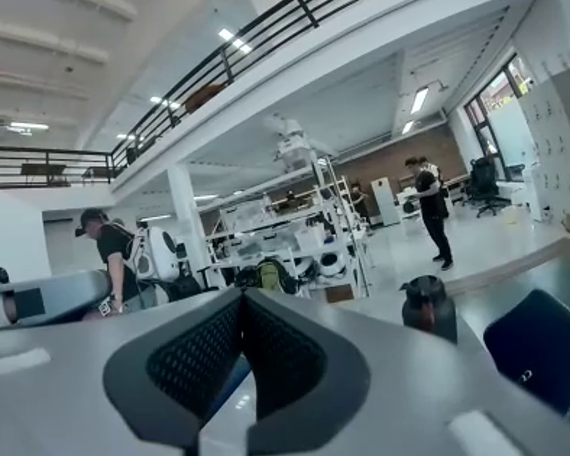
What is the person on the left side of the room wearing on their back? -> The person on the left has a white pack on their back.
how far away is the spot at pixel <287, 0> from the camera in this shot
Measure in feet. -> ~6 feet.
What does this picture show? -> A gripper's view of a bright, white workshop with a mezzanine, metal shelving, and people standing or working around the room.
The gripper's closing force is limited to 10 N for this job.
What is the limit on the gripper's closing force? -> 10 N
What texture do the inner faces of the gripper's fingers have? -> a grid of small holes or dimples
